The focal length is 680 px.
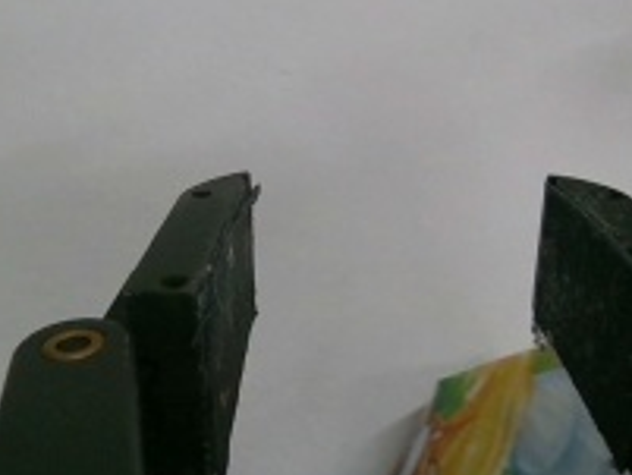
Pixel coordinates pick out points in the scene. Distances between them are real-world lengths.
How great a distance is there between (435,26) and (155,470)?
0.788 ft

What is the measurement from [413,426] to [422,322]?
0.109 ft

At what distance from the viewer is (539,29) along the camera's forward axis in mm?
306

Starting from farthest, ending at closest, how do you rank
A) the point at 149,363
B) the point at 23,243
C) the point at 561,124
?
the point at 561,124
the point at 23,243
the point at 149,363

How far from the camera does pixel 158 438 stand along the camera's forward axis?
0.08 m

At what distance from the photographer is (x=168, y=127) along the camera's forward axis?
0.21 m

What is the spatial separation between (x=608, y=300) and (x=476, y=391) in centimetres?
8.6

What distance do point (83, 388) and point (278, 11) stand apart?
8.23 inches

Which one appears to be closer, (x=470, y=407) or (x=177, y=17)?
(x=470, y=407)

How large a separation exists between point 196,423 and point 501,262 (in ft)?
0.60

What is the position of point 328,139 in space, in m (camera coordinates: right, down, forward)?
(0.004, -0.034, 0.233)

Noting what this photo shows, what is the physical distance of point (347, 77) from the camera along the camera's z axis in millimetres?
249

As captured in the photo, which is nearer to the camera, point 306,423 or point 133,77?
point 306,423

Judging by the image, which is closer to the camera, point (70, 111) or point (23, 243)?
point (23, 243)

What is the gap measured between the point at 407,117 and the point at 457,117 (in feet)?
0.08

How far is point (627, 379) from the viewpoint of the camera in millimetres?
77

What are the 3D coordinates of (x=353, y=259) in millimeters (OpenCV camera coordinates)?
(12, 7, 218)

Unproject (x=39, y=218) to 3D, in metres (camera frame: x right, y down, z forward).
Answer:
(-0.074, -0.005, 0.184)

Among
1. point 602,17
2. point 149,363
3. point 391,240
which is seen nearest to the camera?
point 149,363

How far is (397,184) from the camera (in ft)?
0.78

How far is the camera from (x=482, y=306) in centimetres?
23.0

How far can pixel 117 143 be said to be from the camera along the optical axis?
0.20m

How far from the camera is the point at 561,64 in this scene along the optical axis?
0.30 meters
